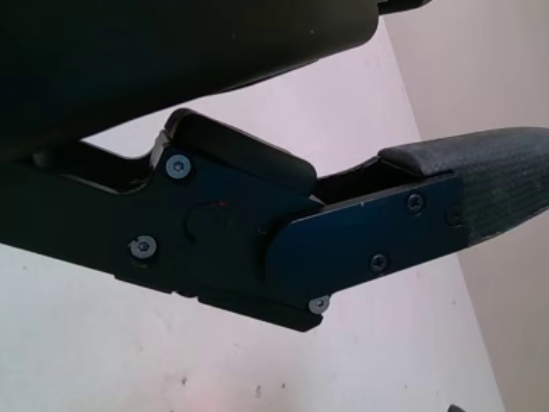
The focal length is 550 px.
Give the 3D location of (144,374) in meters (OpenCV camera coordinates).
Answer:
(-0.049, 0.065, 0.224)

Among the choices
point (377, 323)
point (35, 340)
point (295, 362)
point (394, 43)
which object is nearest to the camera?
point (35, 340)

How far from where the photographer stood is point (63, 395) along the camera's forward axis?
0.194 metres

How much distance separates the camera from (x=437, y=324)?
1.781 feet

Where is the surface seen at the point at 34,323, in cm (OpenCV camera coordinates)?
(-7.7, 3.8, 18.9)

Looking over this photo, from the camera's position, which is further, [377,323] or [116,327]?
[377,323]

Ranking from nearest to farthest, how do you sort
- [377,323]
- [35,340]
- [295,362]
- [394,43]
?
1. [35,340]
2. [295,362]
3. [377,323]
4. [394,43]

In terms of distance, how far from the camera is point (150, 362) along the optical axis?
0.746ft

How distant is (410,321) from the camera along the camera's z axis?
47.9 centimetres

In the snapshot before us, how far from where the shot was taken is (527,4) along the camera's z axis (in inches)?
20.36

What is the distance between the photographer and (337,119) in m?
0.444

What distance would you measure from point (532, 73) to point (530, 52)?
0.022m

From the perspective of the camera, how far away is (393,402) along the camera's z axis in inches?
16.56

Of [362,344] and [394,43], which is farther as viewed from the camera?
[394,43]

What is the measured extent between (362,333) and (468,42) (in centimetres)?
33.9

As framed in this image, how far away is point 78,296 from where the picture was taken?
0.205 metres

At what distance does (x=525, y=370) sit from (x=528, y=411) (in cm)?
5.8

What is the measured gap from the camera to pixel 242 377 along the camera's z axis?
0.274m

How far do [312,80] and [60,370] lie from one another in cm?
29.0

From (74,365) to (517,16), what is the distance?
0.517 m

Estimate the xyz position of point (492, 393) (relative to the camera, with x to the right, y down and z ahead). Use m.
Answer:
(0.265, 0.227, 0.659)

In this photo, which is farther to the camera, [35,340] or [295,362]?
[295,362]

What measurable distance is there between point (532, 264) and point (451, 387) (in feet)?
0.584
